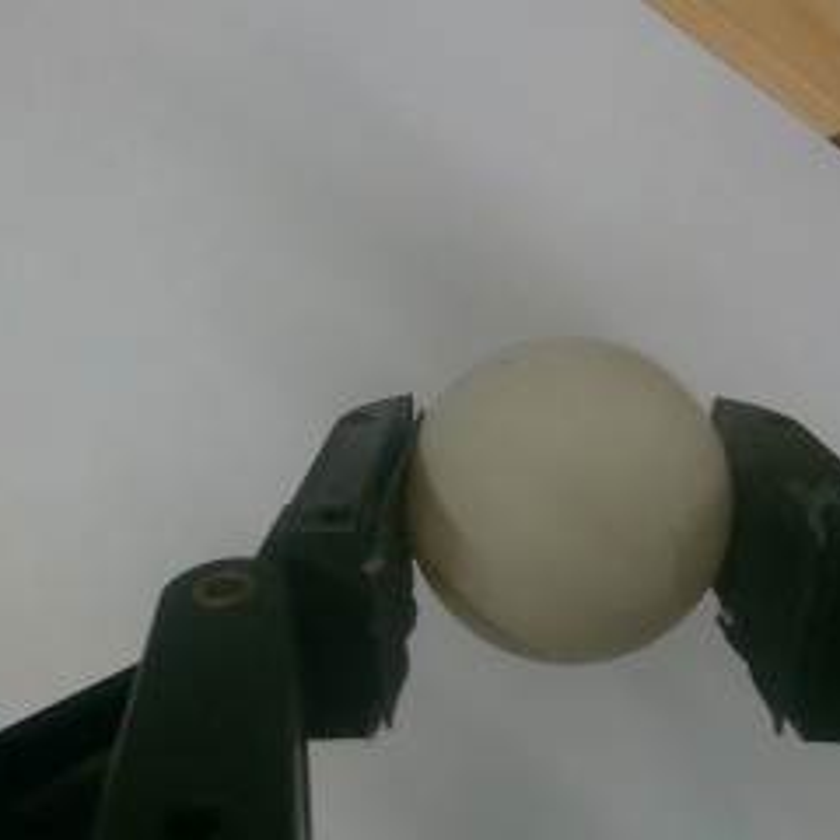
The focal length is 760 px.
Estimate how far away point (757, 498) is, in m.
0.084
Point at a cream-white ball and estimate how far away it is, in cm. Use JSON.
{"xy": [565, 488], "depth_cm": 8.4}
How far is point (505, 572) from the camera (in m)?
0.085
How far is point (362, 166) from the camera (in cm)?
25.0
